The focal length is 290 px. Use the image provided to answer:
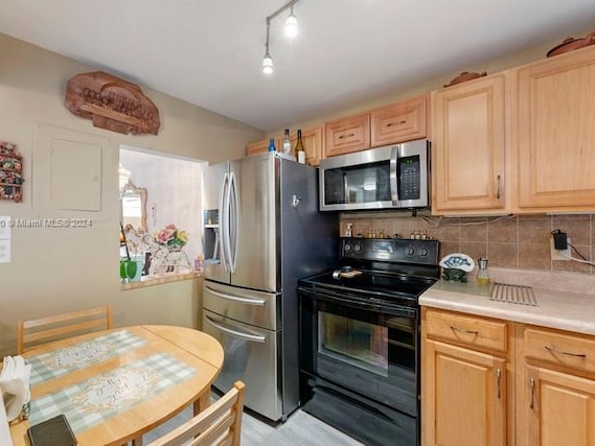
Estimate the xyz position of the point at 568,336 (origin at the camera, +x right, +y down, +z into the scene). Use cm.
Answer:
(113, 48, 123)

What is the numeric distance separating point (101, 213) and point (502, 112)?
256 centimetres

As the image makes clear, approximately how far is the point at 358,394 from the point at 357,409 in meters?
0.10

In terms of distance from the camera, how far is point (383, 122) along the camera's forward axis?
6.77 feet

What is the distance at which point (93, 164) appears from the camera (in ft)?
6.22

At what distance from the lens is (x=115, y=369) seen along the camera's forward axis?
118cm

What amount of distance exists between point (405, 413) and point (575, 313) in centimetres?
97

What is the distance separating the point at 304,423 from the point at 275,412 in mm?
222

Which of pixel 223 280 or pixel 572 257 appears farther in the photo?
pixel 223 280

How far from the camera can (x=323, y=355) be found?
6.52 feet

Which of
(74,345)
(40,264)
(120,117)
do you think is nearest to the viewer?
(74,345)

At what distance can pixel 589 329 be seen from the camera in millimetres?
1179

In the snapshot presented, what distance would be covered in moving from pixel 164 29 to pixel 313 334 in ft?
6.86

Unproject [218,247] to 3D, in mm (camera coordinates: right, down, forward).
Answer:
(-651, 196, 2322)

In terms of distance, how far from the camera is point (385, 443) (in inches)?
66.7

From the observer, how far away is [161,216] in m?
3.58

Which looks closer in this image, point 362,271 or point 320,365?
point 320,365

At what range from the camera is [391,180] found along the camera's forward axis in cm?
190

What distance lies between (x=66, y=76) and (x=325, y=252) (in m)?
2.15

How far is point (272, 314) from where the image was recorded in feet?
6.39

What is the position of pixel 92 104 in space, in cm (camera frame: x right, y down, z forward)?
(-136, -78, 187)

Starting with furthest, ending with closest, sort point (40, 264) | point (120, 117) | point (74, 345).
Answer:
1. point (120, 117)
2. point (40, 264)
3. point (74, 345)

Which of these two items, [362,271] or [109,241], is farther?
[362,271]
